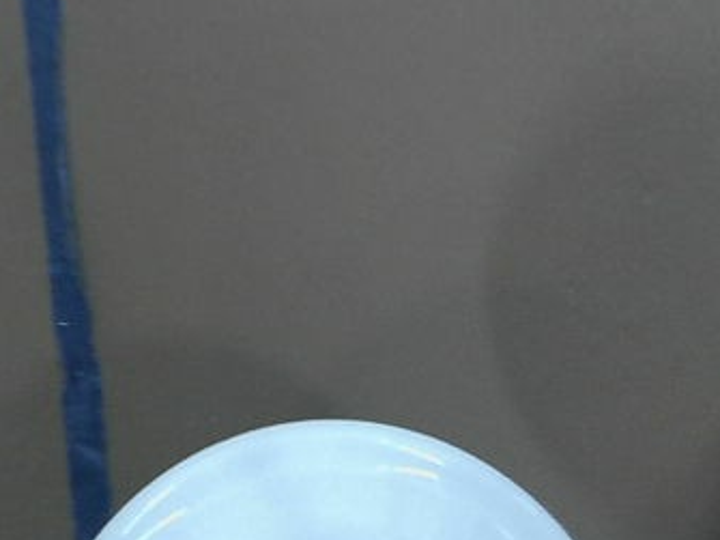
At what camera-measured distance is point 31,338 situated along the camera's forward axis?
23.0cm

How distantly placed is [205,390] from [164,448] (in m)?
0.016

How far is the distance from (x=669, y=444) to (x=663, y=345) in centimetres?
2.3

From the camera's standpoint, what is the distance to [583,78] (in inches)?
9.79

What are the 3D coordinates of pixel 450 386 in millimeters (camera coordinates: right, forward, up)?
(21, 238, -27)

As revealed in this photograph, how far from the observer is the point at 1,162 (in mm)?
233

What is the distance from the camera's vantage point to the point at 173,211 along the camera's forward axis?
236mm

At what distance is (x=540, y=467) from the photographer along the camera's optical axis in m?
0.239

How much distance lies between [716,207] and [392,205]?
78 mm

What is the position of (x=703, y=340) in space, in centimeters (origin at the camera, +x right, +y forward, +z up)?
(8.1, 24.5, -1.7)

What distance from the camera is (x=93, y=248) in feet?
0.766

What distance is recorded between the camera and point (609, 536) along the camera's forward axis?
0.239m

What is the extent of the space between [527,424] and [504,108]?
0.249ft

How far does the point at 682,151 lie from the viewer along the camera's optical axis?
249 millimetres

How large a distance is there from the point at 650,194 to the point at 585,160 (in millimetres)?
17

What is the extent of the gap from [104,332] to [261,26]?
8.3 cm

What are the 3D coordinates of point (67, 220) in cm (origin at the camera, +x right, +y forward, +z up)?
(-7.0, 23.3, 1.2)

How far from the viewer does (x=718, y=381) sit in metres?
0.244
